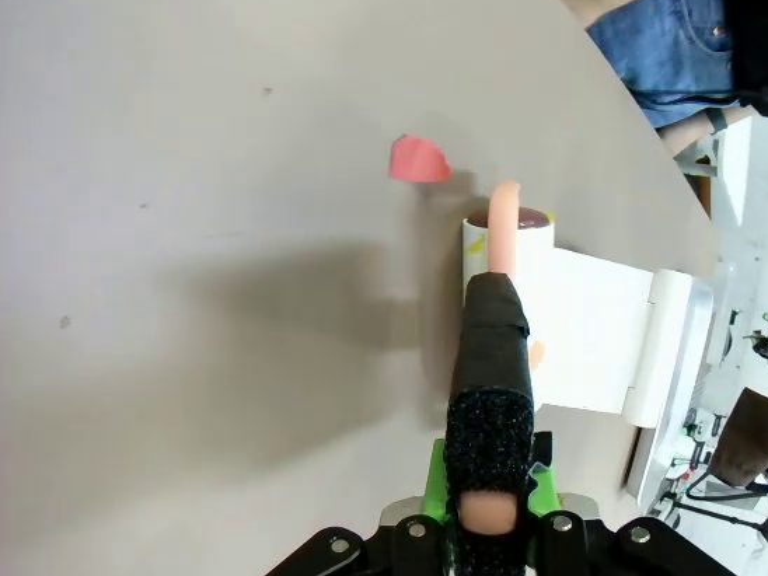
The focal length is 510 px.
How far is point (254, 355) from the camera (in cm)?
17.2
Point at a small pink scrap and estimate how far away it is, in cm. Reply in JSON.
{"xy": [418, 160], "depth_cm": 21.8}
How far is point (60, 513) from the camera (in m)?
0.118
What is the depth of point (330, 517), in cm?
21.9
